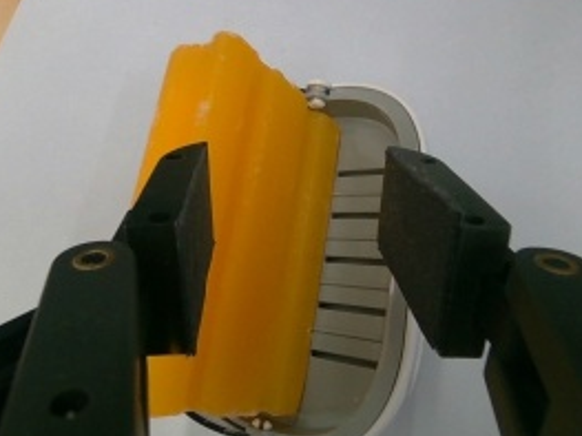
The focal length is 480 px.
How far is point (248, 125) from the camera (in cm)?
15.8
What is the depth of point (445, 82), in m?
0.229
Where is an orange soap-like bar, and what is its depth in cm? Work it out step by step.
Pixel: (231, 105)
Opposite edges: (203, 411), (254, 51)
Size in the image = sqrt((254 - 203)^2 + (411 - 51)^2) = 364 px
True size ≈ 11.4 cm
Distance = focal length * true size / size in the image = 480 * 11.4 / 364 = 15.0 cm
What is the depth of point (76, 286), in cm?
6.7
